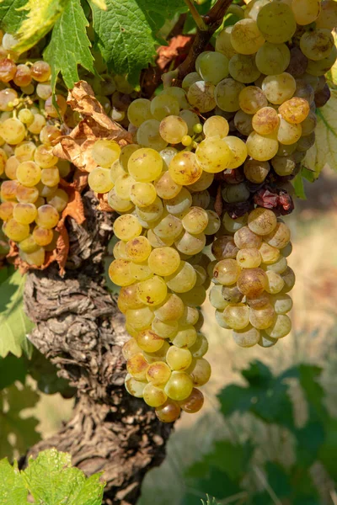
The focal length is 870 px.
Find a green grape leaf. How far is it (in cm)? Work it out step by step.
Position in the image: (61, 481)
Edge pixels: (26, 468), (102, 497)
Size in the image = sqrt((102 - 26)**2 + (497 - 468)**2) = 81 px
Actual size ~ 4.0 cm
Depth = focal length * actual size / size in the image = 870 * 4.0 / 81 = 43.0 cm
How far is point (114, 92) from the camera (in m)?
0.468
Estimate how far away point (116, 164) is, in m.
0.406
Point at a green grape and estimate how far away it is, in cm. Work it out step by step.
Position in the image: (213, 155)
Edge pixels: (199, 145), (228, 165)
Size in the image = sqrt((228 - 199)**2 + (165 - 145)**2) = 35 px
Actual size ~ 1.6 cm
Depth = focal length * actual size / size in the image = 870 * 1.6 / 35 = 39.8 cm
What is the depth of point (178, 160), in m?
0.381
